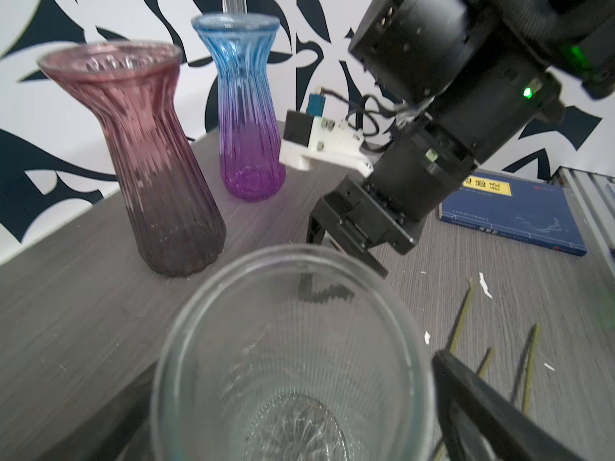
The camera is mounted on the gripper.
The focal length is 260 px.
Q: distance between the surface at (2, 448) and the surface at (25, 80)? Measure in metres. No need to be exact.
0.38 m.

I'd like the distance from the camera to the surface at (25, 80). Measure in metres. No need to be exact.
0.32 m.

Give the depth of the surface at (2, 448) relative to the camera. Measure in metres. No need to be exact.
0.21 m.

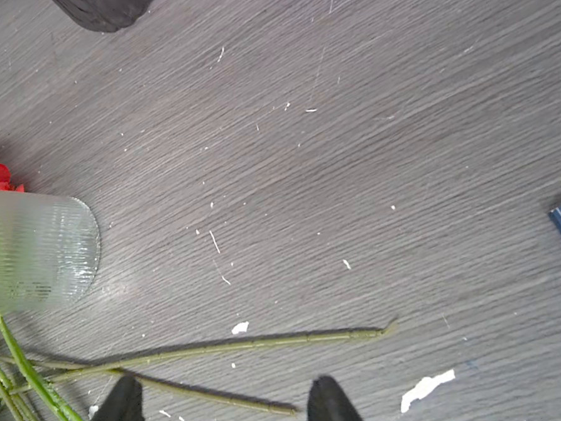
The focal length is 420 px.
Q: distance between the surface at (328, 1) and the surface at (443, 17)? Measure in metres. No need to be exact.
0.08 m.

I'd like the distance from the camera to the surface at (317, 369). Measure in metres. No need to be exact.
0.27 m.

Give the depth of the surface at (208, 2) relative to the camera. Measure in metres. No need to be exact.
0.33 m.

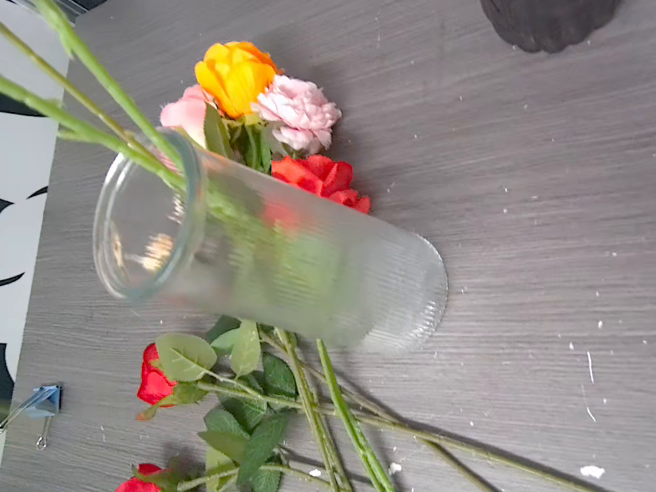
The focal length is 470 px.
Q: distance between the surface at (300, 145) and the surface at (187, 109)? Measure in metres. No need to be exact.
0.10 m.

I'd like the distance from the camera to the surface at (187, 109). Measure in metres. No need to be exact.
0.43 m.

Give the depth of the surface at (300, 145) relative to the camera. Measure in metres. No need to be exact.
0.40 m.

